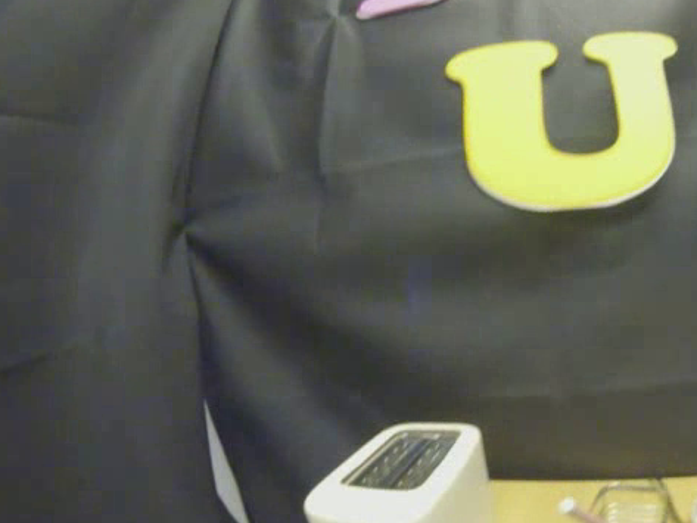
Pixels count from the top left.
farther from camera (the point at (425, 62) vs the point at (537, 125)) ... point at (425, 62)
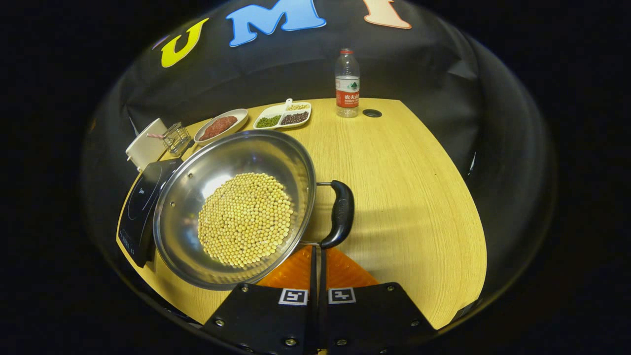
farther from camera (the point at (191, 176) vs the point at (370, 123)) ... point at (370, 123)
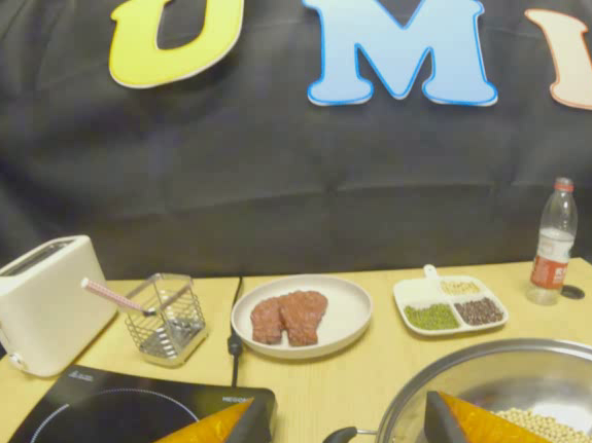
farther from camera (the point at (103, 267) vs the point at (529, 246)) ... point at (103, 267)
